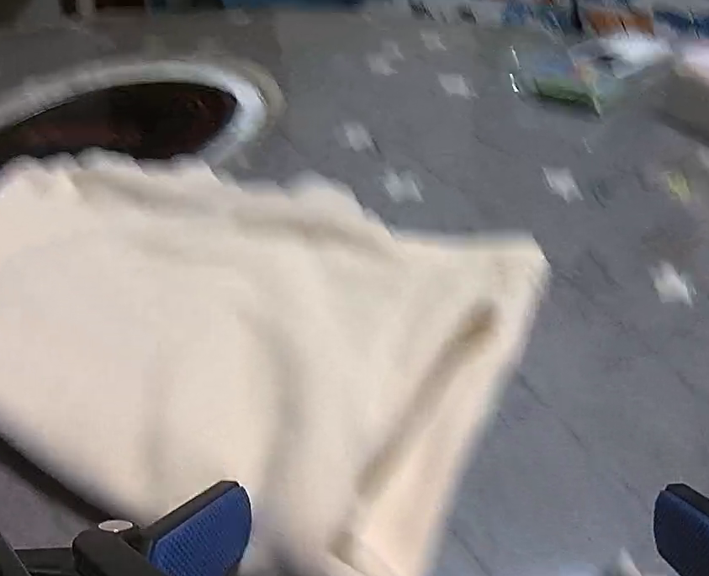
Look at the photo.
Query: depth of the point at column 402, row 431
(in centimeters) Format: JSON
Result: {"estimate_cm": 18.0}
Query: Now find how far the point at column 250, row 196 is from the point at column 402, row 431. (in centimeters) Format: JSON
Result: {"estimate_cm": 14.7}
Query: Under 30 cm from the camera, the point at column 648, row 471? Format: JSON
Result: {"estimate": true}
